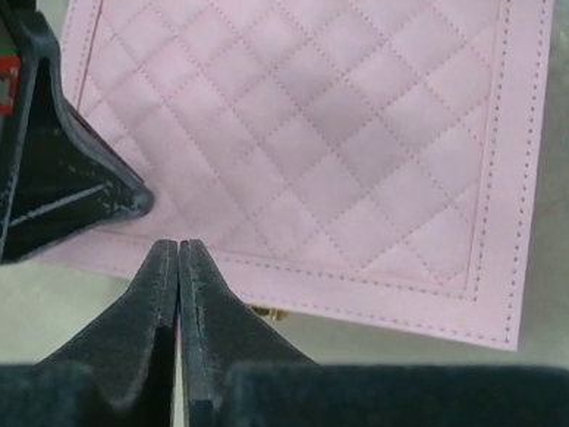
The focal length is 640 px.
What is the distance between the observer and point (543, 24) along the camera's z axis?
0.27 m

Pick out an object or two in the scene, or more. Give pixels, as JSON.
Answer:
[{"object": "clasp", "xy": [270, 311]}]

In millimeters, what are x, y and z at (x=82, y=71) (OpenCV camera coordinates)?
(-103, -72, 311)

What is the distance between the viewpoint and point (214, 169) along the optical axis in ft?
0.95

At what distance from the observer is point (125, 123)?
302 mm

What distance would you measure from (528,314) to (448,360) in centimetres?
4.7

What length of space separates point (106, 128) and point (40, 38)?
0.421 feet

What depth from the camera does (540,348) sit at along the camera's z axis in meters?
0.35

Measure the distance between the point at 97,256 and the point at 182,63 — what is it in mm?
100

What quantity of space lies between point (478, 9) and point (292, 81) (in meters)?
0.08

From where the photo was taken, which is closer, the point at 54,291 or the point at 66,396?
the point at 66,396

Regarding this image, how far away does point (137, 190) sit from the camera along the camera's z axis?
27.2cm

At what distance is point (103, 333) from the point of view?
87 mm

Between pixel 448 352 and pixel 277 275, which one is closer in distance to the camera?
pixel 277 275

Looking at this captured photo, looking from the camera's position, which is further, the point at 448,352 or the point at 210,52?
the point at 448,352

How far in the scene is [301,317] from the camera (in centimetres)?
37.7

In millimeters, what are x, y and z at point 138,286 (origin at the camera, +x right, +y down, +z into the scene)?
(-25, 13, 108)

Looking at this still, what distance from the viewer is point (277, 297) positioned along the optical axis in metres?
0.27
